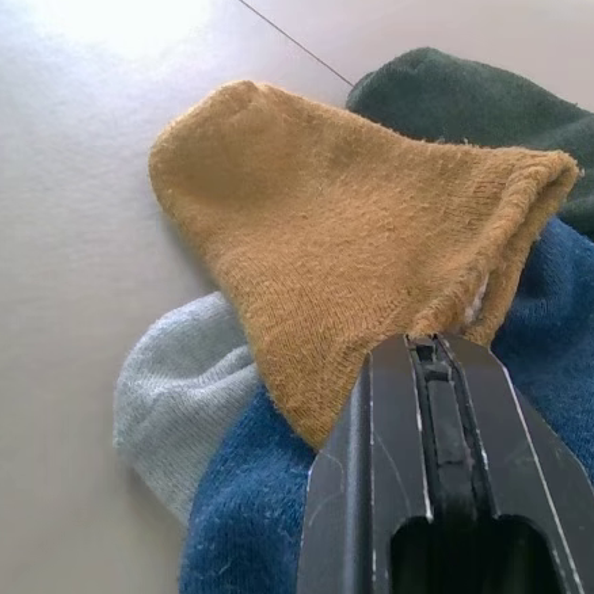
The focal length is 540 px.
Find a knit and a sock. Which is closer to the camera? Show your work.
Knit: pixel (429, 94), depth ≈ 20.9 cm
Sock: pixel (187, 381), depth ≈ 12.5 cm
Compare the depths: 12.5 < 20.9
Closer: sock
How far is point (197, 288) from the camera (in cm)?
16.9
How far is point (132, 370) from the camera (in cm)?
13.2
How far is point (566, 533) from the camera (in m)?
0.06
